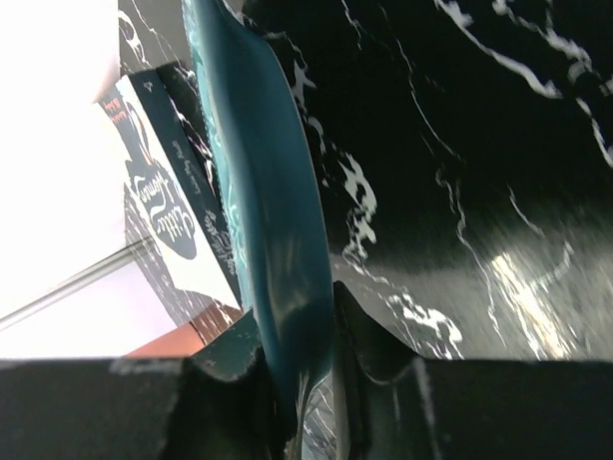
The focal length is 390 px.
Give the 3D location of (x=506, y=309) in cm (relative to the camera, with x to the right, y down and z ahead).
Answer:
(7.3, 2.9, 14.0)

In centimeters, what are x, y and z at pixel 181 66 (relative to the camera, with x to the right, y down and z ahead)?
(-7.9, -10.3, 24.7)

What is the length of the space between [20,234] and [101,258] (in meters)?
0.363

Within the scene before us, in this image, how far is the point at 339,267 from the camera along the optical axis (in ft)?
0.709

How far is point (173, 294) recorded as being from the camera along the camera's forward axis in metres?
0.720

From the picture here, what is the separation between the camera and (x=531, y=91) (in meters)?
0.100

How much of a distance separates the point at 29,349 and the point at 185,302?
16.32 inches

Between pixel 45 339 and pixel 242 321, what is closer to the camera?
pixel 242 321

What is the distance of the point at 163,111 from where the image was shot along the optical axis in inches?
11.08

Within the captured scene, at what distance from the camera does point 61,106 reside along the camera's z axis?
1.137ft

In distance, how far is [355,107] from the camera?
0.491 feet

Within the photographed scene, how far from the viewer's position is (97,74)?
33.7 cm

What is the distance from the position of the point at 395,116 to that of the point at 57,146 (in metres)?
0.388

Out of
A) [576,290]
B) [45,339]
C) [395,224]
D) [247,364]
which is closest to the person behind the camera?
[247,364]

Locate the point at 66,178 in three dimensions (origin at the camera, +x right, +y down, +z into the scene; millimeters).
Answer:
(-286, -62, 467)

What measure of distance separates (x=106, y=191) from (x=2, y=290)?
1.040 feet

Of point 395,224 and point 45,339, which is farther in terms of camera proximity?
point 45,339

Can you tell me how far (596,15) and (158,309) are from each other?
0.965 metres

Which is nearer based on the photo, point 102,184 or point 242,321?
point 242,321

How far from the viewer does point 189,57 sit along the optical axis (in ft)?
0.764

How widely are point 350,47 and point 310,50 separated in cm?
2.2

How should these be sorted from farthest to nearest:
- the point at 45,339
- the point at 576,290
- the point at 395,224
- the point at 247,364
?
1. the point at 45,339
2. the point at 395,224
3. the point at 576,290
4. the point at 247,364

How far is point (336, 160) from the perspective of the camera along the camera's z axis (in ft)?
0.569
